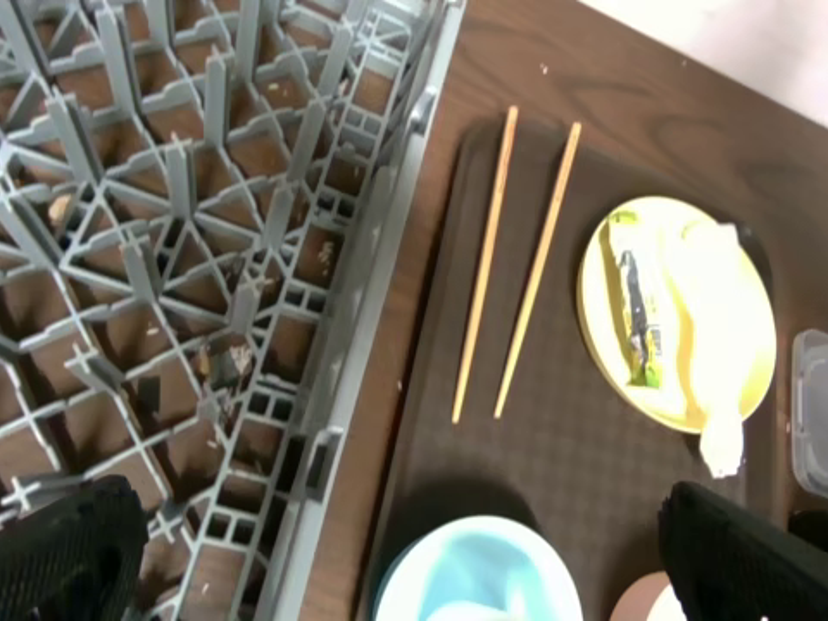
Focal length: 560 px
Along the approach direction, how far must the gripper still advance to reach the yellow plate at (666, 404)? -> The yellow plate at (666, 404): 0.27 m.
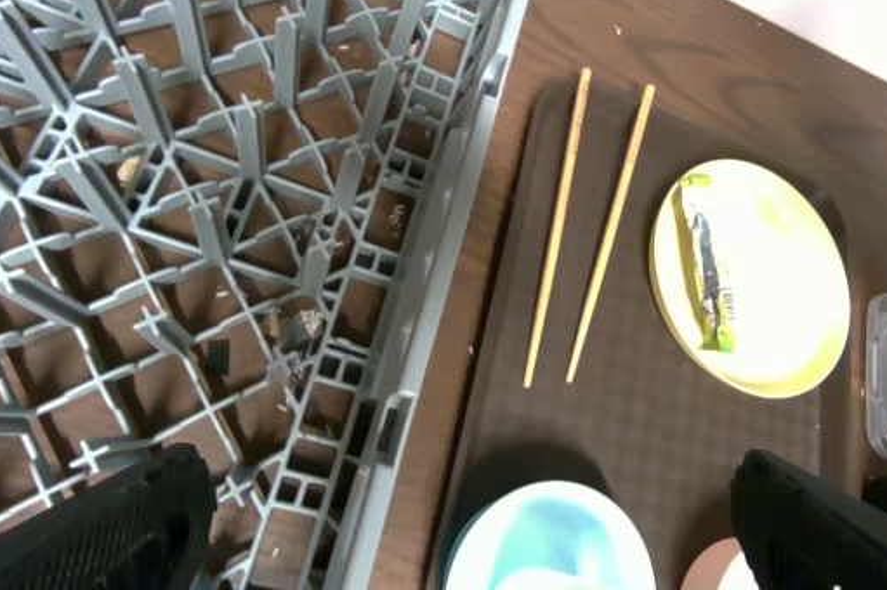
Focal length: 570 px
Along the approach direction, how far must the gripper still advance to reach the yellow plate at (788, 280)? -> The yellow plate at (788, 280): 0.34 m.
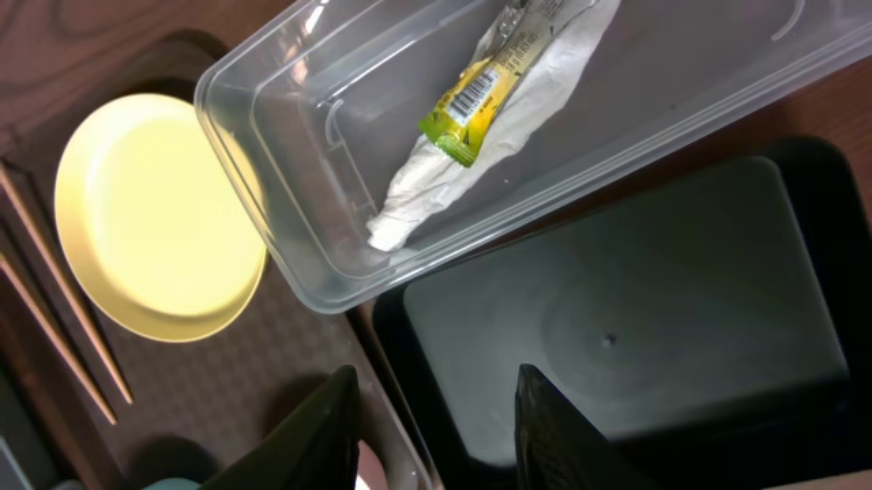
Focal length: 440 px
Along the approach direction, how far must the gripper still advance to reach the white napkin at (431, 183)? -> The white napkin at (431, 183): 0.20 m.
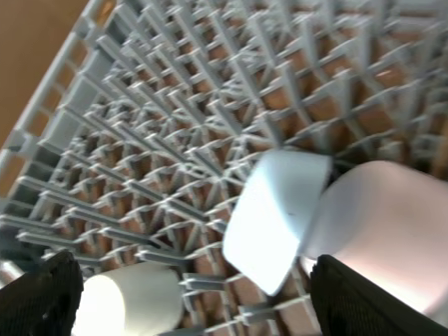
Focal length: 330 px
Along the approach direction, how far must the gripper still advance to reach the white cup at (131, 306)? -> The white cup at (131, 306): 0.12 m.
